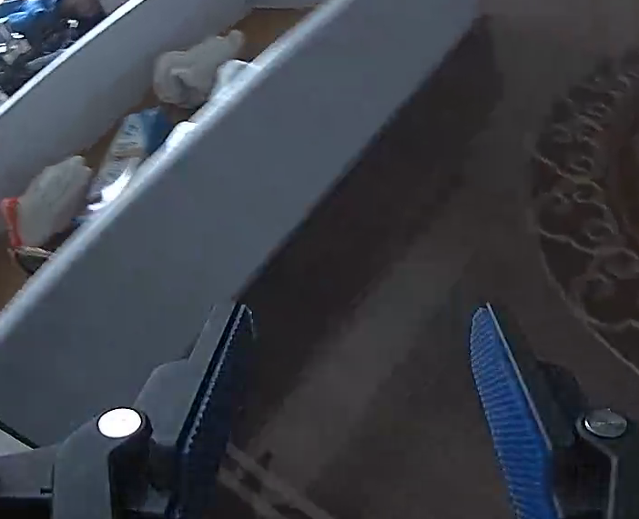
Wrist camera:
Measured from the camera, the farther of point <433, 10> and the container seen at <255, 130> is point <433, 10>.
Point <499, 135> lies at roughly 35 cm from the camera.
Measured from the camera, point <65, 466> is 7 cm away.
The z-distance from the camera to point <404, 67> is 40 cm.
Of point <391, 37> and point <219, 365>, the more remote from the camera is point <391, 37>.
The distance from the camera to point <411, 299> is 30 cm.
